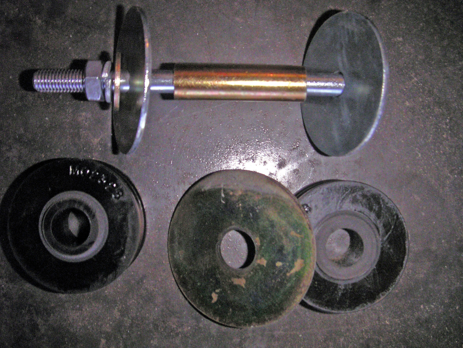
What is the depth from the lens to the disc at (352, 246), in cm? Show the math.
Edge pixels: (350, 180), (350, 311)
Actual size across the line of sight ~ 7.5 cm
Size in pixels = 311 - 180 = 131 px
Focal length ~ 490 px
Depth = focal length * actual size / size in pixels = 490 * 7.5 / 131 = 28.1 cm
